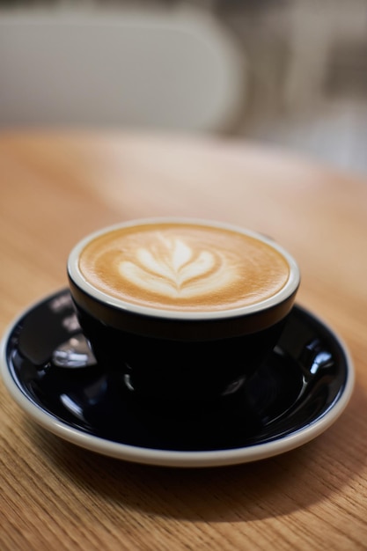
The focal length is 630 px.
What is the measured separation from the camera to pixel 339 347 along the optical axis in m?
0.42

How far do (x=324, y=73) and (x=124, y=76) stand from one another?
2.04 feet

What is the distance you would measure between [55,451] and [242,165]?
591 millimetres

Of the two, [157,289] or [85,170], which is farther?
[85,170]

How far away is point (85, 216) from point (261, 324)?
39 centimetres

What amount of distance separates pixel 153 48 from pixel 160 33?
37 mm

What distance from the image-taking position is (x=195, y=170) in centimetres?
84

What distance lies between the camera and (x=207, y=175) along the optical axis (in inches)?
32.1

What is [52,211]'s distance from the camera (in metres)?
0.70

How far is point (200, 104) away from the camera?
1.42 meters

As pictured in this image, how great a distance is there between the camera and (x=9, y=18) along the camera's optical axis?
1.39 meters

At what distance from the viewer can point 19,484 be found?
32 centimetres

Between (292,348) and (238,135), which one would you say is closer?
(292,348)

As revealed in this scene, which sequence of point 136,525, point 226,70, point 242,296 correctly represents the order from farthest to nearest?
point 226,70 > point 242,296 > point 136,525

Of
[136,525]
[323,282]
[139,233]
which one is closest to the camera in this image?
[136,525]

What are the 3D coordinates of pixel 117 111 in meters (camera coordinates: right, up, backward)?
(-0.15, 0.38, -1.46)

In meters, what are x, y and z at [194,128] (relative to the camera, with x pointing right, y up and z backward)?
(0.02, 0.33, -1.42)

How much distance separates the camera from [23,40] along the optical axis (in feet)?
4.61

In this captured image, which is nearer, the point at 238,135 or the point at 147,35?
the point at 147,35

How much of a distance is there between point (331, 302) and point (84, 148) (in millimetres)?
496

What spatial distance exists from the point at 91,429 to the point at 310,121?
1613 millimetres

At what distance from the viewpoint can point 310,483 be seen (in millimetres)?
334

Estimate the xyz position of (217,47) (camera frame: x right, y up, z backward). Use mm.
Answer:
(75, 499, -1376)
